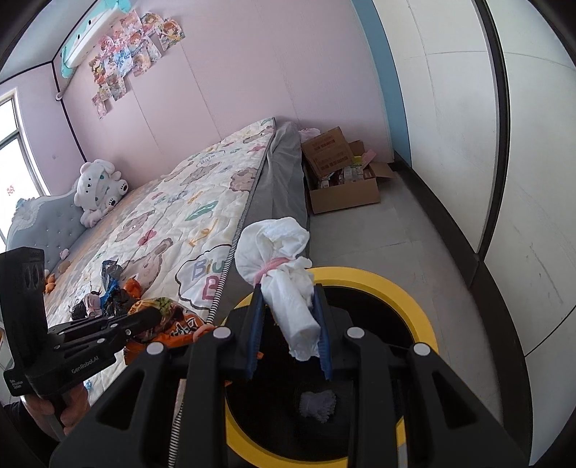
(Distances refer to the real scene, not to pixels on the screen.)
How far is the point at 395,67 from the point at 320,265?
43.83 inches

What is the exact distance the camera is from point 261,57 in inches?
44.75

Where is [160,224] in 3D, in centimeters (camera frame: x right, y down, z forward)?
(-41.7, -3.0, 64.3)

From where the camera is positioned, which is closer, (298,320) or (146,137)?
(298,320)

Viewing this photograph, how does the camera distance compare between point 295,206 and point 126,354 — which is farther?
point 295,206

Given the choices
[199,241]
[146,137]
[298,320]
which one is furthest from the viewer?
[146,137]

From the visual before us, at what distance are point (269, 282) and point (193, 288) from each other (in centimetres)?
26.5

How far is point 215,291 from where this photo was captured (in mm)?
320

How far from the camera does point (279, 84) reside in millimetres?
1260

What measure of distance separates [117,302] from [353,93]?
1.606m

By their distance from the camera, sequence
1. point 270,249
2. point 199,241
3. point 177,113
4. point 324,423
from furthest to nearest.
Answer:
point 177,113 → point 199,241 → point 324,423 → point 270,249

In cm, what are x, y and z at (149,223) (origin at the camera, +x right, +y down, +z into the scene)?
(-50.6, -3.8, 69.9)

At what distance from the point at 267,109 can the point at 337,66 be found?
22.81 inches

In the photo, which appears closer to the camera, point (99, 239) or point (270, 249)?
point (270, 249)

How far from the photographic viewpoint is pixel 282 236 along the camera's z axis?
0.456 ft

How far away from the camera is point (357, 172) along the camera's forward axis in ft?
4.715

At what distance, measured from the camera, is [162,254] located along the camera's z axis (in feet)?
1.458

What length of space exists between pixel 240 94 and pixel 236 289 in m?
1.477

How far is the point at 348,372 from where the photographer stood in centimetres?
6.4

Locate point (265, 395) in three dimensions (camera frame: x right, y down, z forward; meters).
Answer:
(-0.037, 0.269, 0.297)

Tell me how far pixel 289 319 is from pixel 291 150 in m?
1.060

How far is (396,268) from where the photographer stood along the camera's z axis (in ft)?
2.983

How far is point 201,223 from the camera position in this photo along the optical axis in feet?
1.643
